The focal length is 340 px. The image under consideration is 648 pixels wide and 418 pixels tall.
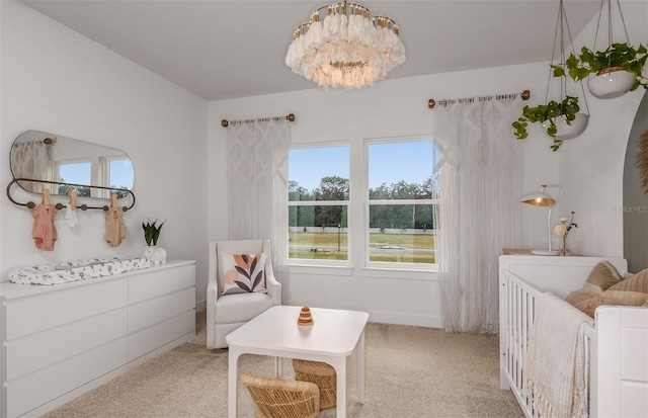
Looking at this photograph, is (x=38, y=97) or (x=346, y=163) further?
(x=346, y=163)

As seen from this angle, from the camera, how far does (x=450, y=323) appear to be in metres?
3.32

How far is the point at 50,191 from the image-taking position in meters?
2.44

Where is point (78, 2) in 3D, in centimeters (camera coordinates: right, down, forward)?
(-168, -142, 231)

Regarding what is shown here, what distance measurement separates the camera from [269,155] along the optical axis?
3.95 meters

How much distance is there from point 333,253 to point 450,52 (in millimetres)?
2356

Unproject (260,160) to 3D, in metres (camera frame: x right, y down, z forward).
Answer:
(-0.75, -0.57, 3.98)

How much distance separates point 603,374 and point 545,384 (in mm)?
347

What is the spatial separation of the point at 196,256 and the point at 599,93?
12.9ft

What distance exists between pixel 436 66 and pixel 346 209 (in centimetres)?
173

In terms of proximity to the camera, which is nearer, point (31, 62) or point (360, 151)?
point (31, 62)

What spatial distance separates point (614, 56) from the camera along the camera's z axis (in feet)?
5.17

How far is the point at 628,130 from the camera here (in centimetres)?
205

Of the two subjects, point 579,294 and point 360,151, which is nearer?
point 579,294

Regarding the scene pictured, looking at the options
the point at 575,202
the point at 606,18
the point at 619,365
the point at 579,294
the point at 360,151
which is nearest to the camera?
the point at 619,365

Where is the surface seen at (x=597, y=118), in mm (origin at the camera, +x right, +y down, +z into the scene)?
(1979, -651, 2434)

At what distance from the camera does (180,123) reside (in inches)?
151

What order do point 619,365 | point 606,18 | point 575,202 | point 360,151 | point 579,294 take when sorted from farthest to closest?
point 360,151 > point 575,202 > point 606,18 > point 579,294 > point 619,365

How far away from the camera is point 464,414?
77.5 inches

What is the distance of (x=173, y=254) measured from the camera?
12.1ft

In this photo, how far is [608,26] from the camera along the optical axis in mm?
2299

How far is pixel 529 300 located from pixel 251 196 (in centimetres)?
305

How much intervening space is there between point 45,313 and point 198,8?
7.26 ft
